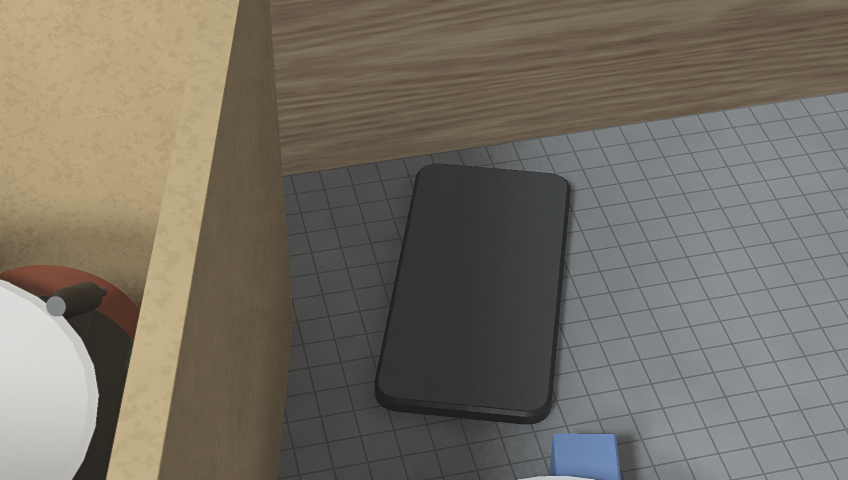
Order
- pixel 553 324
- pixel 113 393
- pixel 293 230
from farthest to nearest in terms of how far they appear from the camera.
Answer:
pixel 293 230
pixel 553 324
pixel 113 393

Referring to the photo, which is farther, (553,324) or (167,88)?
(553,324)

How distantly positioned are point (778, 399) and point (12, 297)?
326mm

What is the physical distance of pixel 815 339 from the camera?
26.83 inches

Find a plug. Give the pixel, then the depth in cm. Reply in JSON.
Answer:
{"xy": [75, 299], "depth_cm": 49.6}

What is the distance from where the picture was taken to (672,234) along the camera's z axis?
73.0cm

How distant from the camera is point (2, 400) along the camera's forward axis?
1.592 ft

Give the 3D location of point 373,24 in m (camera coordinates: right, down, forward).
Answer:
(-0.064, -0.275, 1.981)

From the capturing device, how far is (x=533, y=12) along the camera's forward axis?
2.002 meters

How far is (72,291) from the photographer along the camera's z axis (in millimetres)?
498

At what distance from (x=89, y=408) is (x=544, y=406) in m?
0.237

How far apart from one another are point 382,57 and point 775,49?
49.2 cm

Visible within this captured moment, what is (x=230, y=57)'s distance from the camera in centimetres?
46.5

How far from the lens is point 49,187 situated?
0.622 m

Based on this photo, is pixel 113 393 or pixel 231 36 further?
pixel 113 393

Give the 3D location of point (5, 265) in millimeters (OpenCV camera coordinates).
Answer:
(-176, 11, 652)

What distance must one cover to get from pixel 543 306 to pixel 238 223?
0.227m

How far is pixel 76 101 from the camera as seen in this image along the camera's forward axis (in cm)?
59.2
